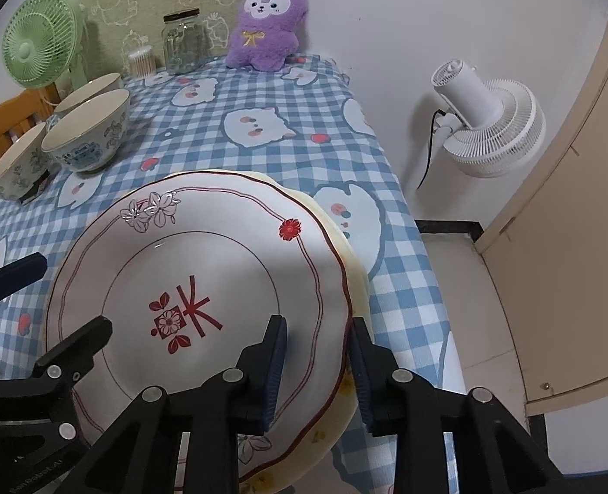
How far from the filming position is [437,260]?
109.3cm

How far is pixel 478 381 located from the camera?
787 millimetres

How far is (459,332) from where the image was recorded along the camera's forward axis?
2.980 ft

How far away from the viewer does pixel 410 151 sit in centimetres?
76.6

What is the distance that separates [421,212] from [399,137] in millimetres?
438

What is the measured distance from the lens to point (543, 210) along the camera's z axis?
72.0cm

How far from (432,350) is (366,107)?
652 mm

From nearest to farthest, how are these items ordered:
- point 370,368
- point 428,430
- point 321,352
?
point 428,430
point 370,368
point 321,352

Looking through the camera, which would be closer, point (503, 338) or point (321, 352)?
point (321, 352)

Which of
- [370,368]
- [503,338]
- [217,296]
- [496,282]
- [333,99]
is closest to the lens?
[370,368]

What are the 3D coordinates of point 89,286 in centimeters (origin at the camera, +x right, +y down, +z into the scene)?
(-13.4, 2.2, 12.6)

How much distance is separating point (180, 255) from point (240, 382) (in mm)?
106

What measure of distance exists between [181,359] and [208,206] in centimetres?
9.4

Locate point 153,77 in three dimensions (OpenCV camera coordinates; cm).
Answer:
(-32.3, -36.4, 41.9)

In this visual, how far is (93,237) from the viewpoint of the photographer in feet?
0.441

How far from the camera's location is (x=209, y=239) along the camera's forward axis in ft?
0.526

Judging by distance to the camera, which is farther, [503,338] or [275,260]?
[503,338]

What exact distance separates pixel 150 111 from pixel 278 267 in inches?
14.32

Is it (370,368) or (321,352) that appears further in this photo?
(321,352)

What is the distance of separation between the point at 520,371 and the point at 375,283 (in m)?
1.206

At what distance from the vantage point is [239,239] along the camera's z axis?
15.7 centimetres

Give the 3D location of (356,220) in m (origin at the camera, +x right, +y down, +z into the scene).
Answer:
(0.044, -0.022, 0.221)

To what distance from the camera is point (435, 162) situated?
0.822 meters
